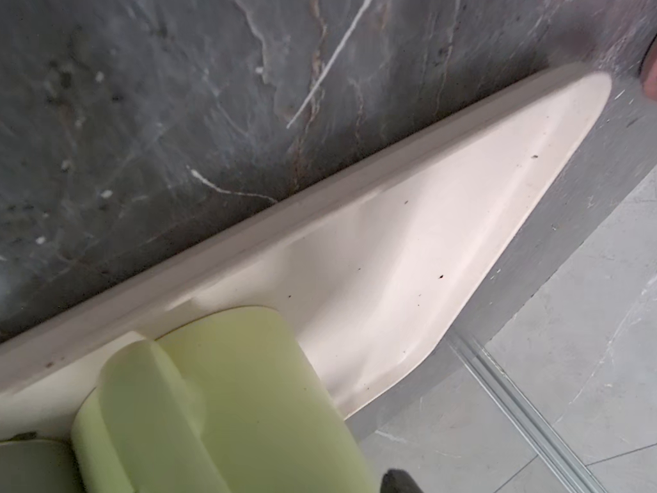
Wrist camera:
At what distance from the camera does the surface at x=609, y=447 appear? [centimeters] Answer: approximately 70.3 cm
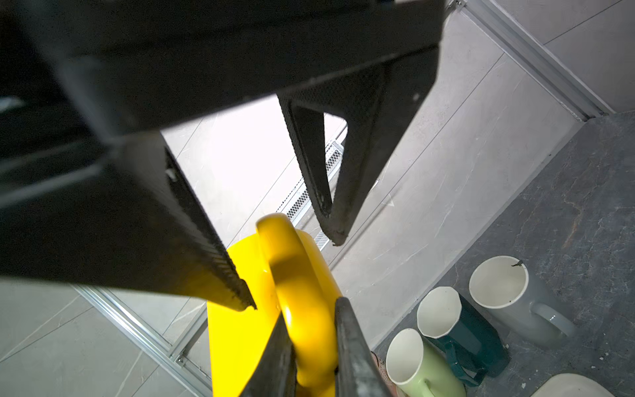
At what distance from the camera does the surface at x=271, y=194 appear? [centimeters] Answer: approximately 62.8 cm
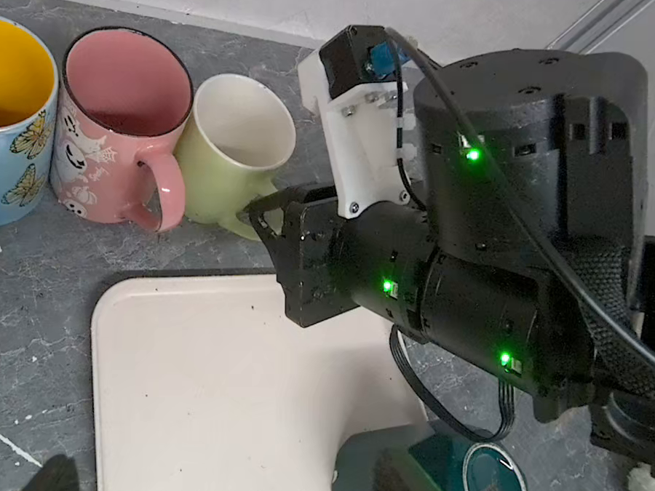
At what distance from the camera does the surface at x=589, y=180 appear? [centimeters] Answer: approximately 17.8 cm
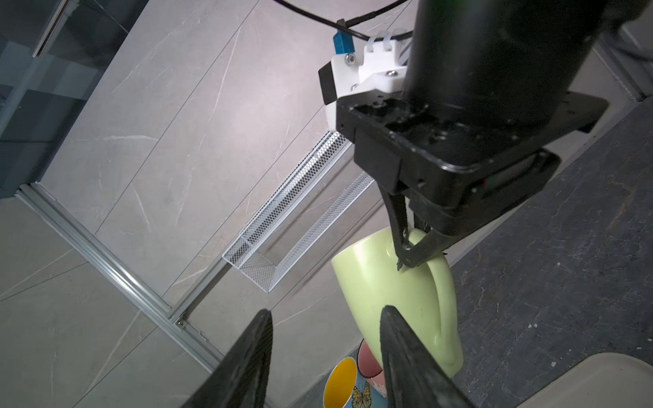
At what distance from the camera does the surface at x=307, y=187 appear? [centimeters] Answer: approximately 52.4 cm
